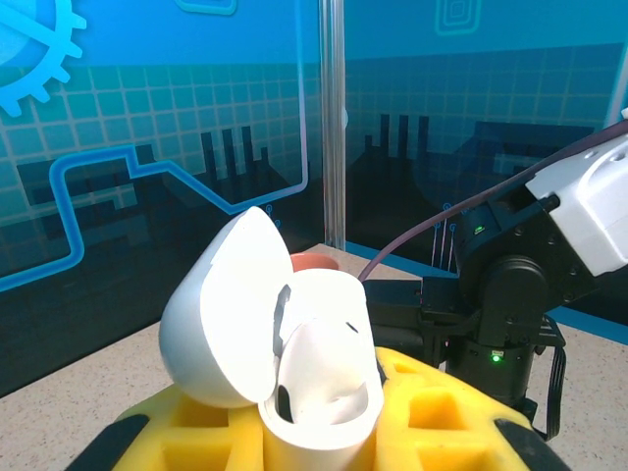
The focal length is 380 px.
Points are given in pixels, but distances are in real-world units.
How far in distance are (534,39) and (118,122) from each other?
626 mm

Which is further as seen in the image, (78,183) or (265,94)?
(265,94)

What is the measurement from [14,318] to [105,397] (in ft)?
0.52

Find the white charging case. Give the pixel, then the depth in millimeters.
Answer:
[312, 377], 66 millimeters

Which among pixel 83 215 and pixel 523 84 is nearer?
pixel 83 215

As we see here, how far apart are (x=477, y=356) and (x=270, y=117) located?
61.3 cm

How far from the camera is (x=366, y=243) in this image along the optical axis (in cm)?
91.7

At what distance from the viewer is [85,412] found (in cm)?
47.4

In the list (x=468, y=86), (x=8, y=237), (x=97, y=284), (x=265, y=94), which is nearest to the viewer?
(x=8, y=237)

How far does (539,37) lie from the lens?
56.5 centimetres

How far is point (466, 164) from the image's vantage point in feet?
2.28

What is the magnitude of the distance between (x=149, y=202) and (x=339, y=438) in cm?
61.0

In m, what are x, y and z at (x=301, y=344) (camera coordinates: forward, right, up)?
(0.067, -0.002, -0.019)

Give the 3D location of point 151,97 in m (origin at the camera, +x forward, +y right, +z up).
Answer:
(0.567, -0.243, 0.205)

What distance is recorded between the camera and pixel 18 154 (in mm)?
464

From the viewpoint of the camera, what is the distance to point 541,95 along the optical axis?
58.6 cm

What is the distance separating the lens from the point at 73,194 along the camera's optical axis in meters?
0.52

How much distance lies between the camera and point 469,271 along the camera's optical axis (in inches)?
8.85
